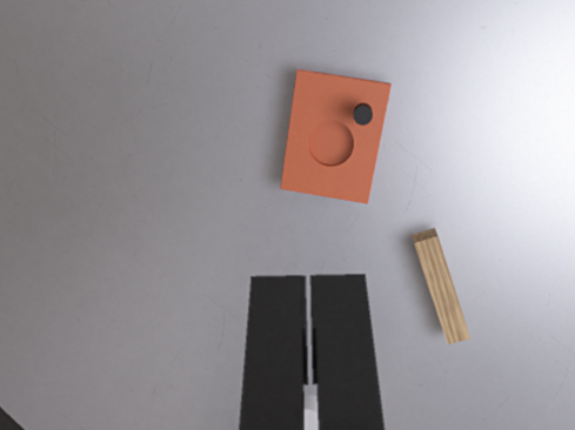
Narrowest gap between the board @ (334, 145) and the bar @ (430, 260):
1.8 inches
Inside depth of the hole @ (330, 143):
0.3 inches
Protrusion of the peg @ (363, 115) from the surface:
0.9 inches
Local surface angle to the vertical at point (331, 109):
90 deg
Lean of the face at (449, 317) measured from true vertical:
90 deg
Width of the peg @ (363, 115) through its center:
0.5 inches
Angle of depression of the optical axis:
72 deg
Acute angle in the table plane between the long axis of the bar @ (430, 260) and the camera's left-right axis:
69 deg
